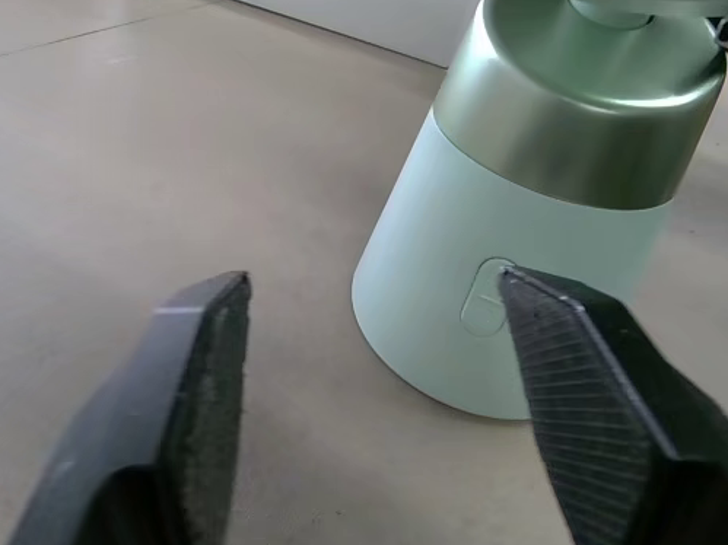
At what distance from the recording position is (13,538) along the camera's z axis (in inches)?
2.17

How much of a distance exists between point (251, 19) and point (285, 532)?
0.320 m

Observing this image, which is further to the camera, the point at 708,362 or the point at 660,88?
the point at 708,362

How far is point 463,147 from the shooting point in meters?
0.134

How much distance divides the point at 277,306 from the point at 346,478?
5.7 centimetres

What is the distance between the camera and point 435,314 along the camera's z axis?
147mm

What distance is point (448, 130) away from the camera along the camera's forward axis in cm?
13.7

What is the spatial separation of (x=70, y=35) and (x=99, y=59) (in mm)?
33

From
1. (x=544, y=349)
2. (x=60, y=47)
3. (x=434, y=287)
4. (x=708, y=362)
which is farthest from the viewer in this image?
(x=60, y=47)

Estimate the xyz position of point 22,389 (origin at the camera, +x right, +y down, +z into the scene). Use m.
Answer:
(-0.079, 0.027, 0.131)

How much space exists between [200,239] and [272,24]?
0.226 m

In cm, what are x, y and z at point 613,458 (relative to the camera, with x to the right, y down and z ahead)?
(2.9, 2.1, 6.7)

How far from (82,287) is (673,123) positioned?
154 mm

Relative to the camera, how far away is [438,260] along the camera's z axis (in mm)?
143

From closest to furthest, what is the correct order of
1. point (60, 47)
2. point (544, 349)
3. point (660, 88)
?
point (544, 349)
point (660, 88)
point (60, 47)

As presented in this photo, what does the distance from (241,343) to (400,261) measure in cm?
6.5

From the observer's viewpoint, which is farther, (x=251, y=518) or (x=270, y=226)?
(x=270, y=226)

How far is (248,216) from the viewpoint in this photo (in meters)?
0.200

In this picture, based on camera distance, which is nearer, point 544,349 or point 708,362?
point 544,349

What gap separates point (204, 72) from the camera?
11.09 inches

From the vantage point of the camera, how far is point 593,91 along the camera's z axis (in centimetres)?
11.7

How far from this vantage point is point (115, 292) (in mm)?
160

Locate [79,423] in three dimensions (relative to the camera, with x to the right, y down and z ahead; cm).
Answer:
(-3.1, 1.7, 6.3)
